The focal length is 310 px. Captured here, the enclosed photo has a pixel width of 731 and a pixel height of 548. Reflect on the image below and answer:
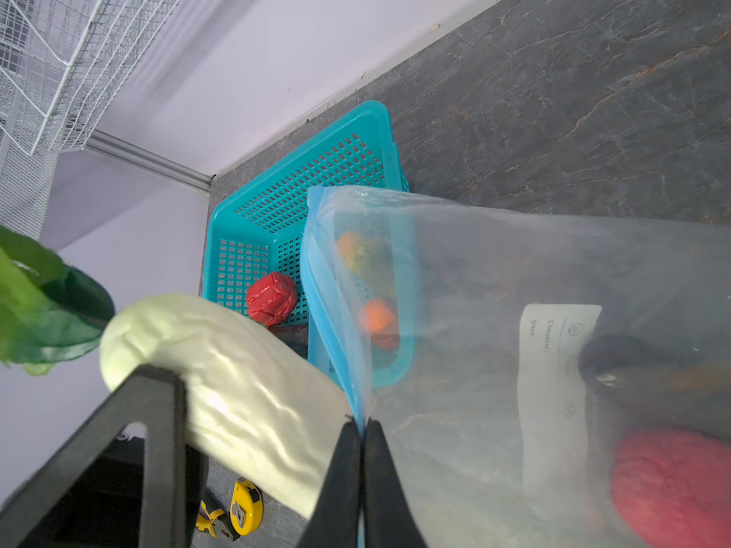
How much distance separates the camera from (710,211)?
9.06 inches

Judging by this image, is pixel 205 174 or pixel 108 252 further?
pixel 205 174

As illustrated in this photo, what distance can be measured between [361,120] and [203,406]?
0.299 meters

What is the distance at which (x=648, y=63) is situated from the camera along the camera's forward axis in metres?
0.264

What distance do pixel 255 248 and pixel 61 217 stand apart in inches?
16.20

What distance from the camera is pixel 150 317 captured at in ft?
0.367

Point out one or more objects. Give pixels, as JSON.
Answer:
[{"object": "zipper", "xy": [329, 304]}]

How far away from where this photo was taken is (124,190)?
0.664 metres

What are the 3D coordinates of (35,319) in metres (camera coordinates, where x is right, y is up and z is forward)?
(-0.122, -0.016, 0.112)

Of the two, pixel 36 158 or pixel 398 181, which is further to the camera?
pixel 36 158

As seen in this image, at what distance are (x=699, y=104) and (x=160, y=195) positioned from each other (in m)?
0.891

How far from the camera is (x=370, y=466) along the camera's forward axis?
7.4cm

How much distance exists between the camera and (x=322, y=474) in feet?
0.373

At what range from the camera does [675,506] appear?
0.186 metres

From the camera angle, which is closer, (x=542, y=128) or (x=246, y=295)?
(x=542, y=128)

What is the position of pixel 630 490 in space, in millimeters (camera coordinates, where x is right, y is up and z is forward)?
(166, -127, 200)

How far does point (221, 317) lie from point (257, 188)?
0.351 m

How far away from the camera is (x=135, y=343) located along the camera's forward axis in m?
0.107
